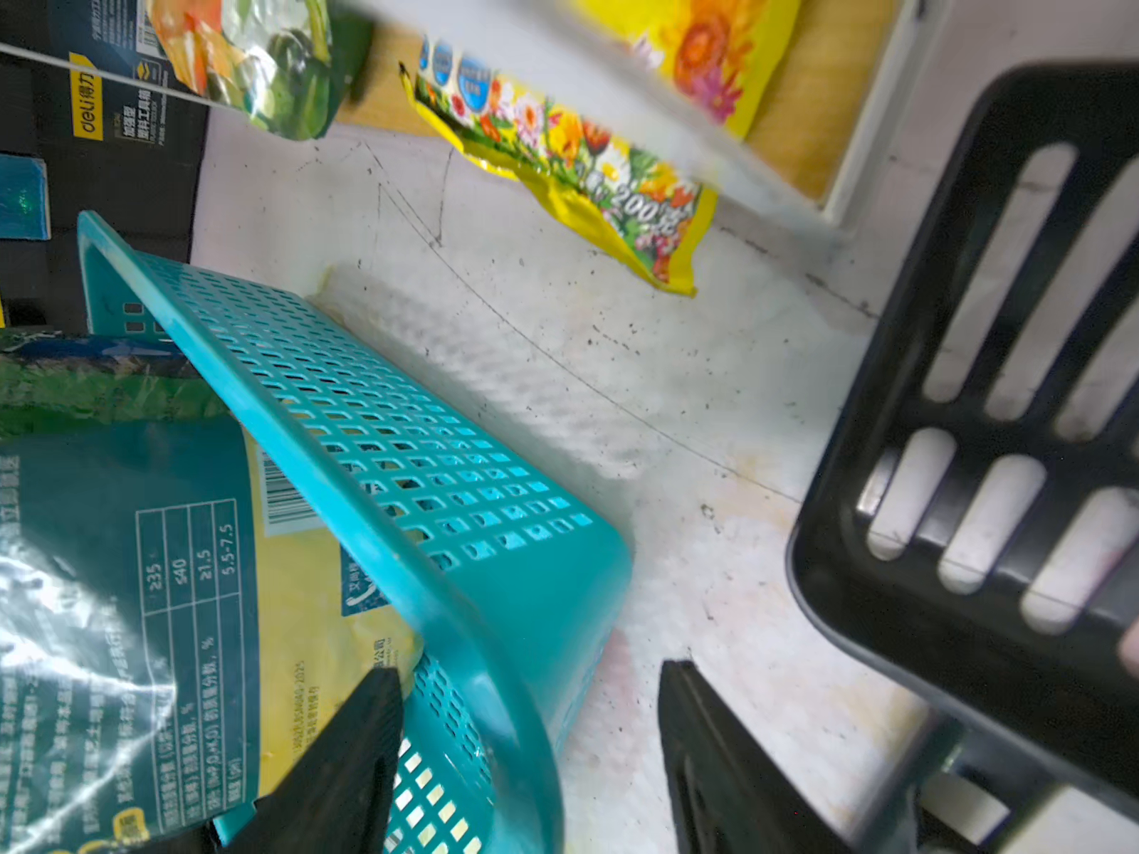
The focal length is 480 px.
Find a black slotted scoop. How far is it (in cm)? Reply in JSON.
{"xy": [1031, 443], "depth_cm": 10.6}
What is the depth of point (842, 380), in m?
0.130
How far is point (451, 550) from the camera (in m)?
0.123
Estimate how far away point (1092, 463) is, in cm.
10.0
